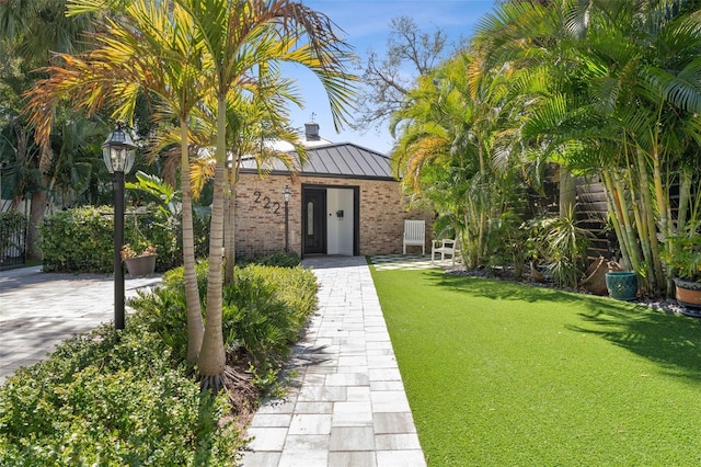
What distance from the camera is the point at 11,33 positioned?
375 inches

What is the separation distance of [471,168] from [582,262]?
317cm

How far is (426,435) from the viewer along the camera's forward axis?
8.91ft

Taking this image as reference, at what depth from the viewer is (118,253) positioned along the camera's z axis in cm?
409

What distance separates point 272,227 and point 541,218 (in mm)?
7929

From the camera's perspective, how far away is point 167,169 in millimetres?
6523

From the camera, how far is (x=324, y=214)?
634 inches

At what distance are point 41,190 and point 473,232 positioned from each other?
1354 cm

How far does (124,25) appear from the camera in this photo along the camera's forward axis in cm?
336

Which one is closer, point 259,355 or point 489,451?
point 489,451

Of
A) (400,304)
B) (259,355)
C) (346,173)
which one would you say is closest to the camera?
(259,355)

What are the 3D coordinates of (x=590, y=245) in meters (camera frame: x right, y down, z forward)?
(4.52, 0.22, 8.14)

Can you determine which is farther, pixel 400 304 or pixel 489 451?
pixel 400 304

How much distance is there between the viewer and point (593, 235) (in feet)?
26.8

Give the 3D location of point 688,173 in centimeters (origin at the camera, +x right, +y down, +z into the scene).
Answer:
(478, -84, 612)

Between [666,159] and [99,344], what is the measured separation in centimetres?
738

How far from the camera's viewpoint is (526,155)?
23.7ft

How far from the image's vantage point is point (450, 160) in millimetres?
10328

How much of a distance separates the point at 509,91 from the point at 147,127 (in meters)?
15.3

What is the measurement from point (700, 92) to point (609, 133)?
3.97 feet

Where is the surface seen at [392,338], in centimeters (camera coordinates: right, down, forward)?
(49, 121, 499)

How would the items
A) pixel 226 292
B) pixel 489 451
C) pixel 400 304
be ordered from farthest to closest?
pixel 400 304 > pixel 226 292 > pixel 489 451

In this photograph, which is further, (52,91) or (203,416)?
(52,91)
